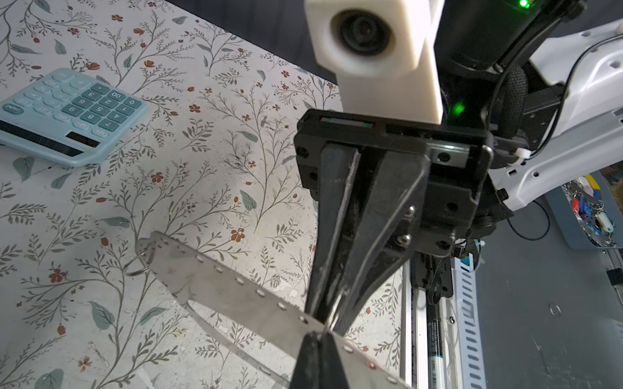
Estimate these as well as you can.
how far away is the pale blue calculator at (55, 117) from the camera in this shot
A. 34 centimetres
B. 16 centimetres
Answer: A. 34 centimetres
I want to know how far the point at (227, 365) is from the camera.
A. 30 centimetres
B. 64 centimetres
Answer: A. 30 centimetres
The point at (201, 112) and the point at (564, 237): which is further from the camera?
A. the point at (201, 112)
B. the point at (564, 237)
Answer: B. the point at (564, 237)
depth of the point at (78, 49)
A. 42 centimetres
B. 9 centimetres
C. 20 centimetres
Answer: A. 42 centimetres
